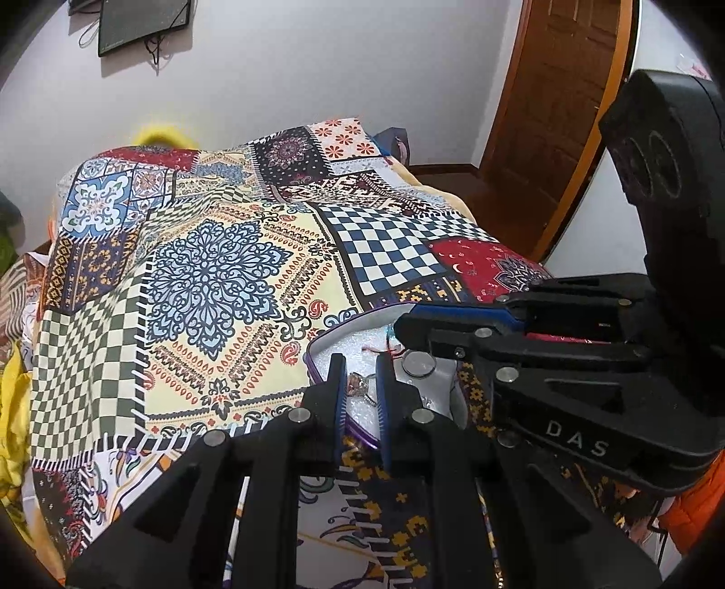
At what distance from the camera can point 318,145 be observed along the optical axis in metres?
0.54

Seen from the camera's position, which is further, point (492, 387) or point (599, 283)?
point (599, 283)

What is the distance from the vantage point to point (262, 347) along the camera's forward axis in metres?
0.18

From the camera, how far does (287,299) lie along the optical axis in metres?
0.20

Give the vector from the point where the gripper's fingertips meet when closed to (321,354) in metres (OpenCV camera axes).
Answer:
(-0.024, 0.001, 0.026)

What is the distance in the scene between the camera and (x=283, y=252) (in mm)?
226

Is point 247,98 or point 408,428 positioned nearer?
point 408,428

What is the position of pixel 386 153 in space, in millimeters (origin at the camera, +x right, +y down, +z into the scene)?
(53, -319, 586)

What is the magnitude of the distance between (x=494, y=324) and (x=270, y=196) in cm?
41.1

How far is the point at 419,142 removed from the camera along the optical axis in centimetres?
157.0

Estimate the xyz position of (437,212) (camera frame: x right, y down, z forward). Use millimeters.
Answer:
(113, -123, 407)

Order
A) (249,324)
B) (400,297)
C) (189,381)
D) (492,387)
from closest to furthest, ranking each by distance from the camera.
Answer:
(492,387), (189,381), (249,324), (400,297)

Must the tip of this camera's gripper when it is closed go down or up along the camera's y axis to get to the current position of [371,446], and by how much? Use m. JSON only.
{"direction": "down", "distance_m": 0.044}

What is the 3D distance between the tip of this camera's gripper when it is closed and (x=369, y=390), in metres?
0.03

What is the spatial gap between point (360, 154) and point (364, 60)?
3.096ft

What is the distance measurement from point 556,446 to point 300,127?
2.357 feet

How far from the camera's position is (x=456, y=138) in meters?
1.68

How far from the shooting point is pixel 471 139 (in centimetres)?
174.7

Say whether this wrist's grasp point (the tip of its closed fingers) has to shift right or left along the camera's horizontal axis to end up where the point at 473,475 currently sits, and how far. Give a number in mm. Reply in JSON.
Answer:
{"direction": "right", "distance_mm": 27}

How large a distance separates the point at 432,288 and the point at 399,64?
58.31 inches

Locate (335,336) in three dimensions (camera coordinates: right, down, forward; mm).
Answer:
(-17, 27, 165)

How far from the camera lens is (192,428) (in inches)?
5.12

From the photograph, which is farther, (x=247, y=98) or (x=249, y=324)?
(x=247, y=98)

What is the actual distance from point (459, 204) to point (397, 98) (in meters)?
1.21

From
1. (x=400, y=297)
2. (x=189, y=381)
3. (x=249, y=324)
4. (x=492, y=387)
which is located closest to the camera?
(x=492, y=387)

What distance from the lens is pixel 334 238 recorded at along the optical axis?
9.88 inches

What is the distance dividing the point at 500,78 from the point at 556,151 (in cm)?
67.2
